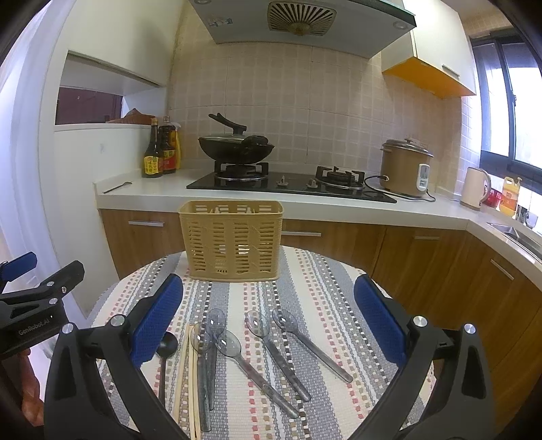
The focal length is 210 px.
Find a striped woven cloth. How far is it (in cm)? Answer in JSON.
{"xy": [315, 286], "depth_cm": 38.8}
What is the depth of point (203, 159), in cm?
108.1
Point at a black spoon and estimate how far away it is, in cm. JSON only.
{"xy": [168, 346], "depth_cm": 22.5}
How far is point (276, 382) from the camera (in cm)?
20.5
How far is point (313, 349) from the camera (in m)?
0.254
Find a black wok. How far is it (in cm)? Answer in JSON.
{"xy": [237, 149], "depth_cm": 68.2}
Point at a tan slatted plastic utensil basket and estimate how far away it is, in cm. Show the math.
Location: (232, 239)
Opposite edges: (184, 240), (279, 240)
Size in the image = 279 − 184 = 95 px
Actual size ≈ 17.6 cm
Depth = focal length × actual size ÷ size in the image = 210 × 17.6 ÷ 95 = 38.9 cm
